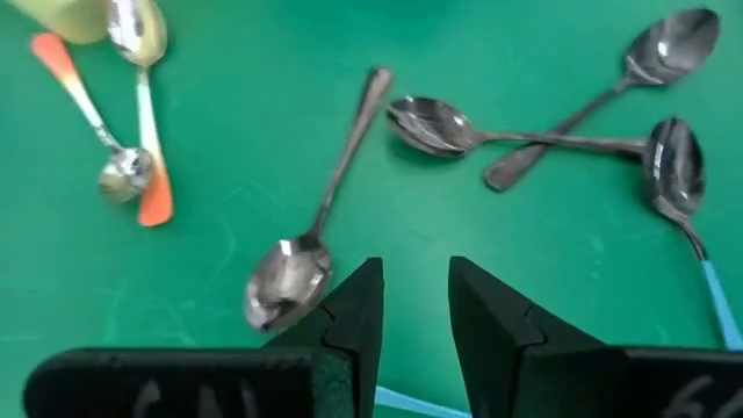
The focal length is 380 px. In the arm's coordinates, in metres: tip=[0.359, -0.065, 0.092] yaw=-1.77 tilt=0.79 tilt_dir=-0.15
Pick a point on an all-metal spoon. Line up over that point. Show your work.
All-metal spoon: at (287, 280)
Going straight down, the gripper lands at: (404, 320)
Gap right in the image ≈ -0.055 m
Gap up in the image ≈ 0.014 m
Image right, in the arm's axes = (cos(yaw), sin(yaw)) = (cos(-1.77), sin(-1.77)) = (-0.198, -0.980)
Image up, in the arm's axes = (-sin(yaw), cos(yaw)) = (0.980, -0.198)
Move = gap right * image right + gap up * image up = -0.055 * (-0.198, -0.980) + 0.014 * (0.980, -0.198) = (0.025, 0.051) m
New position = tip + move = (0.359, -0.065) + (0.025, 0.051) = (0.384, -0.014) m
Length of the move = sqrt(0.025^2 + 0.051^2) = 0.057 m
Lined up to begin with (within 0.02 m)? 0.057 >= 0.02, so no
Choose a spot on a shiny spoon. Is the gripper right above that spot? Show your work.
Shiny spoon: at (137, 29)
Going straight down, the gripper lands at: (404, 320)
Gap right in the image ≈ -0.172 m
Gap up in the image ≈ 0.185 m
Image right, in the arm's axes = (cos(yaw), sin(yaw)) = (cos(-1.77), sin(-1.77)) = (-0.198, -0.980)
Image up, in the arm's axes = (-sin(yaw), cos(yaw)) = (0.980, -0.198)
Move = gap right * image right + gap up * image up = -0.172 * (-0.198, -0.980) + 0.185 * (0.980, -0.198) = (0.215, 0.132) m
New position = tip + move = (0.359, -0.065) + (0.215, 0.132) = (0.574, 0.067) m
Length of the move = sqrt(0.215^2 + 0.132^2) = 0.252 m
Lined up (within 0.02 m)? 0.252 >= 0.02, so no
